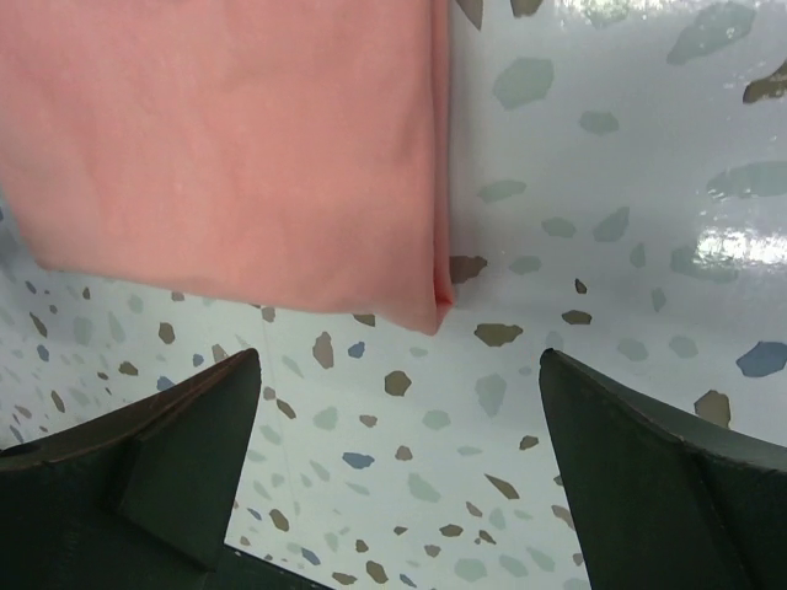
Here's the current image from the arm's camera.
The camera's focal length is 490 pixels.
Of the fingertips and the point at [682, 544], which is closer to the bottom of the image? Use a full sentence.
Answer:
The point at [682, 544] is nearer the bottom of the image than the fingertips.
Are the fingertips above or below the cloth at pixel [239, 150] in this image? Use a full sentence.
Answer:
In the image, the fingertips are below the cloth at pixel [239, 150].
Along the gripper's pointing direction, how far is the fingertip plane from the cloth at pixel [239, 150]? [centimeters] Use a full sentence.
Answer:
For the fingertips to be even with the cloth at pixel [239, 150], the arm must advance 8.1 cm.
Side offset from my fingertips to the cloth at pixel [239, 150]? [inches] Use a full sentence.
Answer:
Relative to the jaws, the side-to-side position of the cloth at pixel [239, 150] is 2.4 in to the left.
